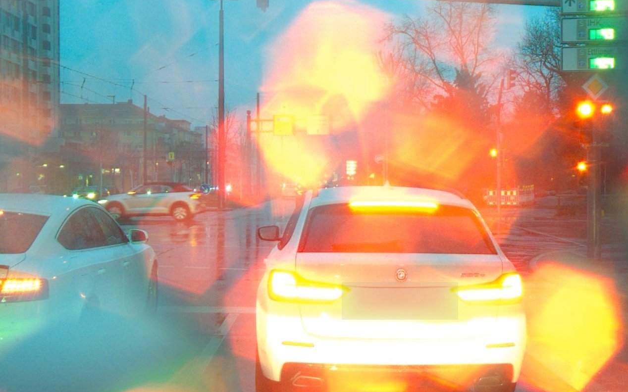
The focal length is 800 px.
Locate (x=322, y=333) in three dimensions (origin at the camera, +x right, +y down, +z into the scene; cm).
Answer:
(5, 79, 483)

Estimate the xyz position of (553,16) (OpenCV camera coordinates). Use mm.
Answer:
(4937, -3522, 16216)

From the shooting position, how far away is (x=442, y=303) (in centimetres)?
485

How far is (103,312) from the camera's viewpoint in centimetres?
630

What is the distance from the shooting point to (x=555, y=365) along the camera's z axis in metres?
4.65

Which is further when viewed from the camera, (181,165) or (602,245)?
(181,165)

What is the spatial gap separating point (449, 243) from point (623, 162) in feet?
257

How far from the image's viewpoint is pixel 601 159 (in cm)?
7542

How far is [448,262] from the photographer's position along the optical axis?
487 centimetres

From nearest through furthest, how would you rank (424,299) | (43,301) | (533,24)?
1. (424,299)
2. (43,301)
3. (533,24)

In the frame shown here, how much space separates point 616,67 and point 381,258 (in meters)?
12.9

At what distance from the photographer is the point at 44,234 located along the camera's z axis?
5677 mm

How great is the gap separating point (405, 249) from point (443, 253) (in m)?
0.23

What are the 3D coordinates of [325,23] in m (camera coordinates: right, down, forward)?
(1.02, -14.07, 68.20)

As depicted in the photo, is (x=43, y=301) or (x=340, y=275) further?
(x=43, y=301)

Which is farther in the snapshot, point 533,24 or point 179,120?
point 179,120

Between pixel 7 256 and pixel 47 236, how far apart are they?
0.47 metres

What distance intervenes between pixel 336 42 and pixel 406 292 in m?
64.8

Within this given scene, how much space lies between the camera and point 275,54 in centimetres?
6852

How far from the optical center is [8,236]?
528cm

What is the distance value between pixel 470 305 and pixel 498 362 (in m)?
0.37

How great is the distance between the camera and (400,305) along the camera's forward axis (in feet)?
15.9

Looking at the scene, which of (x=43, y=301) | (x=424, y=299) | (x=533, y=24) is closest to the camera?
(x=424, y=299)
